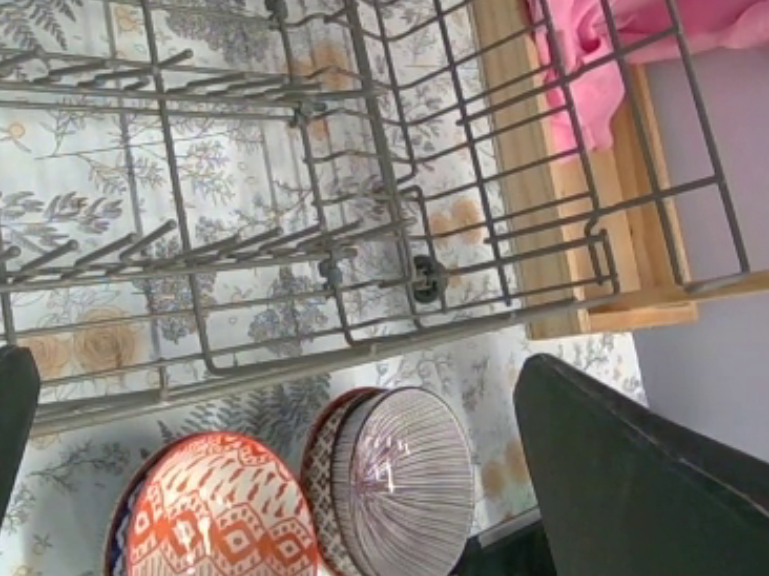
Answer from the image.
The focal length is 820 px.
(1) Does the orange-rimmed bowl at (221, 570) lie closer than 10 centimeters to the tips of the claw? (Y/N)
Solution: N
